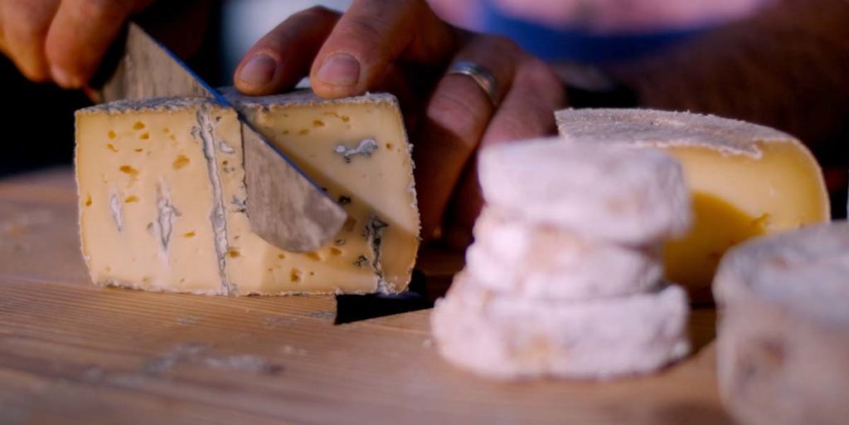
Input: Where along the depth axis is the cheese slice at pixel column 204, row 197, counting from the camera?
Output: Approximately 45.7cm.
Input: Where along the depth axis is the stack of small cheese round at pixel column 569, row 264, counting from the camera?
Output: Approximately 34.4cm.
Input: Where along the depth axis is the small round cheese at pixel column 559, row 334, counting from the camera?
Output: Approximately 34.7cm.
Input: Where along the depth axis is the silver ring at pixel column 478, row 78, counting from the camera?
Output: Approximately 53.8cm.
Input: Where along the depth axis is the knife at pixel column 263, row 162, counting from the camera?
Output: Approximately 43.3cm.
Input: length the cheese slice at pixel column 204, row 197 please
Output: Approximately 12.4cm.
